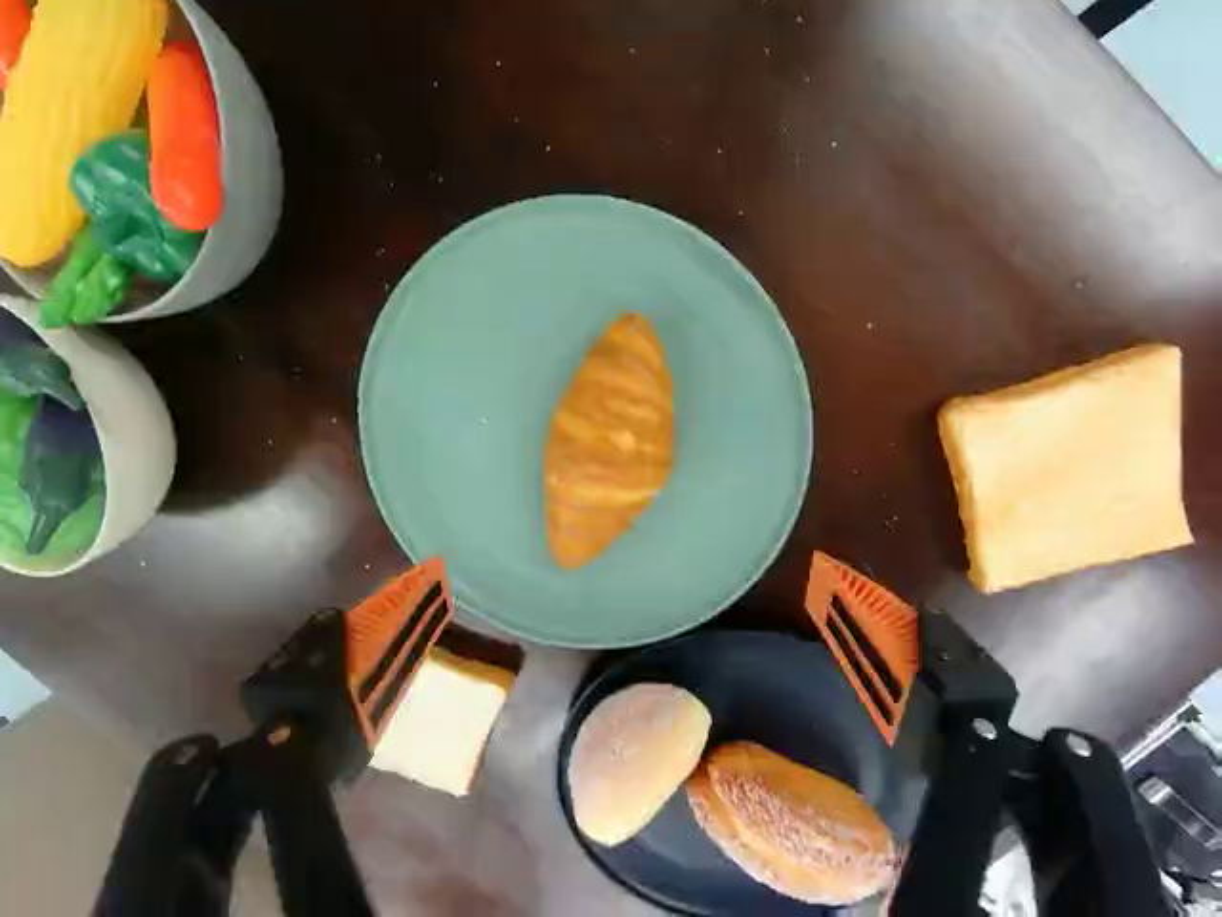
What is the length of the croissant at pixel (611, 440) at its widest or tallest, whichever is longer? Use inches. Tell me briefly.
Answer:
I'd say 4.7 in.
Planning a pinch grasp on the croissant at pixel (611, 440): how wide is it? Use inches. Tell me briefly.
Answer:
That'd be about 2.6 in.
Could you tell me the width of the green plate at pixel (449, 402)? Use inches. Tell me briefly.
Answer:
Best guess: 10.1 in.
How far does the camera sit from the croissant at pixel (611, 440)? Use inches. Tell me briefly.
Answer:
About 9.1 in.
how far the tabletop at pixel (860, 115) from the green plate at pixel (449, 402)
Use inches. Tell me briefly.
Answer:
Roughly 10.1 in in a straight line.
